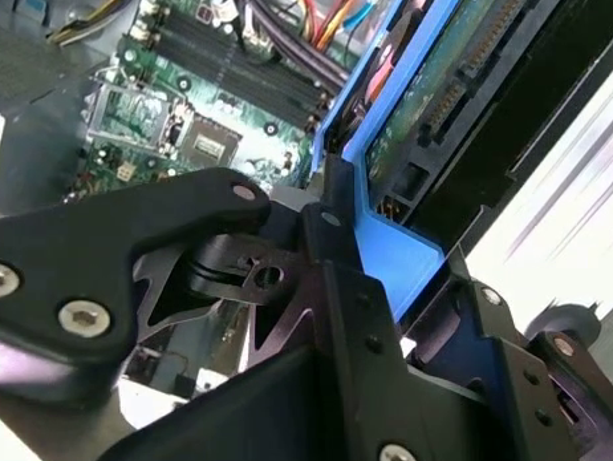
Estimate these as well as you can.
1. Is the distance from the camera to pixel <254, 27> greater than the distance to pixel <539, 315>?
No
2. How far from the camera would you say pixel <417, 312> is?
About 13.4 cm
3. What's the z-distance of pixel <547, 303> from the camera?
About 52.1 cm
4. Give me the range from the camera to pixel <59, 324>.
About 6.6 cm
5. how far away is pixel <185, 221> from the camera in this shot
About 9.4 cm
